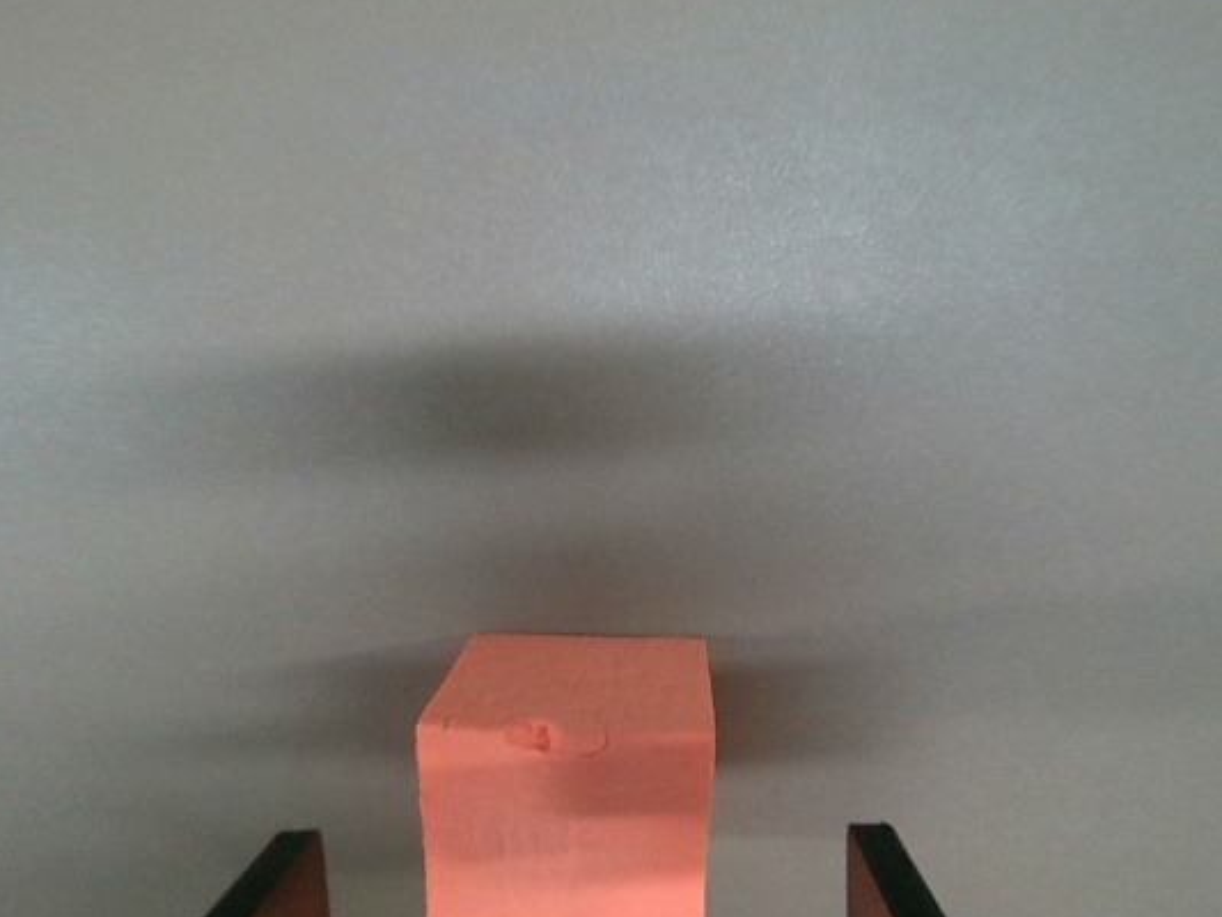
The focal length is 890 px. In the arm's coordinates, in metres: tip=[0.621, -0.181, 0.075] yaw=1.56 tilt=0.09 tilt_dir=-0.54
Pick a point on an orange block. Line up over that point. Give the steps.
Orange block: at (567, 810)
Going straight down, the gripper lands at: (596, 808)
Error right in the picture ≈ -0.006 m
Error up in the picture ≈ -0.001 m
Picture right, in the arm's axes = (cos(yaw), sin(yaw)) = (cos(1.56), sin(1.56)) = (0.011, 1.000)
Picture up, in the arm's axes = (-sin(yaw), cos(yaw)) = (-1.000, 0.011)
Move = error right × picture right + error up × picture up = -0.006 × (0.011, 1.000) + (-0.001) × (-1.000, 0.011) = (0.001, -0.006) m
Target = tip + move = (0.621, -0.181) + (0.001, -0.006) = (0.622, -0.187) m
Length of the move = √(0.001² + (-0.006)²) = 0.006 m
Lined up to begin with (within 0.02 m)? 0.006 < 0.02, so yes
